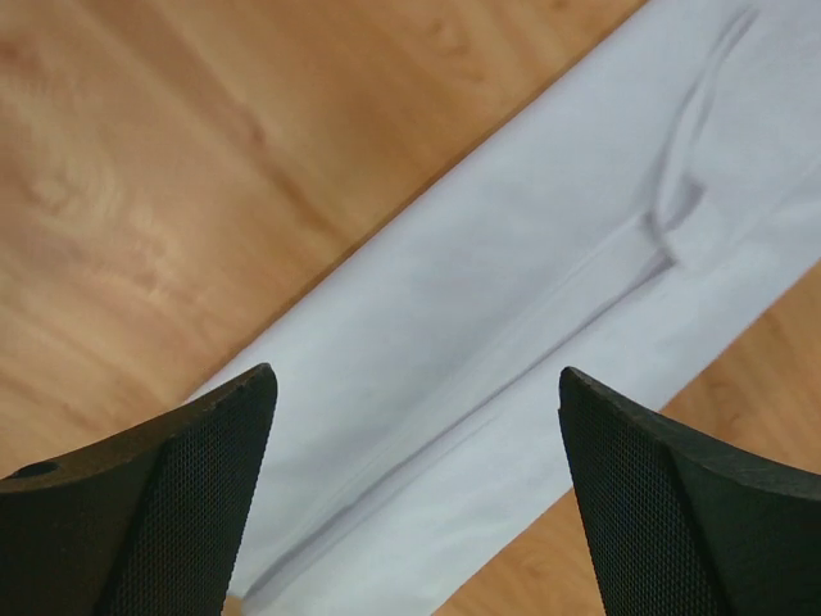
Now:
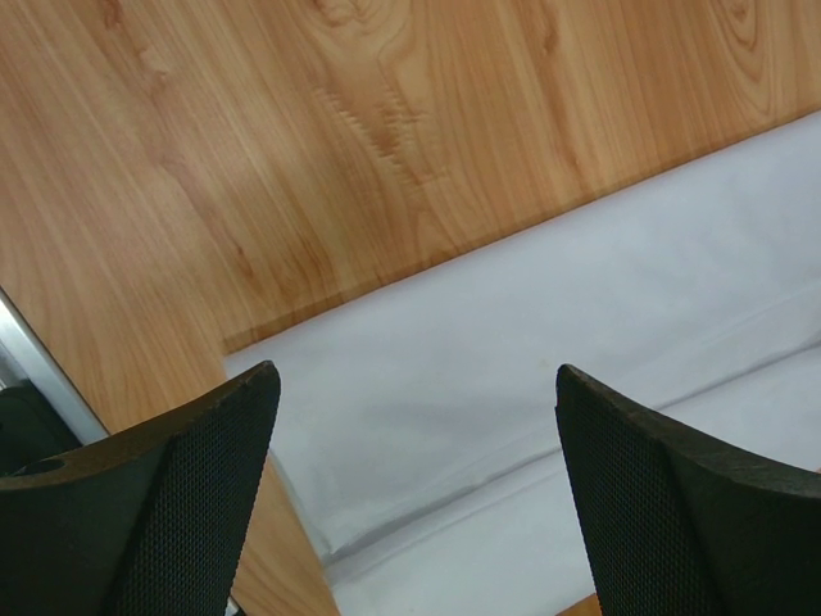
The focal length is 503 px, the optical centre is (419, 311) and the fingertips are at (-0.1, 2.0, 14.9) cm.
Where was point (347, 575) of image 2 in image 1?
[257, 605]
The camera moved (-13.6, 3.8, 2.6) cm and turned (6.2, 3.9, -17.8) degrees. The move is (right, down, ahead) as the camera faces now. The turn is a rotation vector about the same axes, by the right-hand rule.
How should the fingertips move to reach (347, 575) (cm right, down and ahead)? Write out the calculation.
Same point in image 1: (257, 605)
Lens distortion: small
With the camera's turn undone = (257, 605) rotated by (-6.2, -3.9, 17.8) degrees = (106, 616)
Disparity in x = 106 − 347 = -241 px
Pixels from centre = 106 − 419 = -313 px
Depth = (focal length × move right − pixels from centre × move ahead) / disparity = (503 × (-13.6) − (-313) × 2.6) / (-241) = (-6840.8 − (-813.8)) / (-241) = -6027 / (-241) = 25.0 cm
Right of the camera ≈ -3.6 cm
Down from the camera ≈ 13.3 cm
From the fingertips = (right, down, depth) − fingertips = (-3.6, 13.3, 25.0) − (-0.1, 2.0, 14.9) = (-3.5, 11.3, 10.1) cm
Would the fingertips close on that exact spot? no
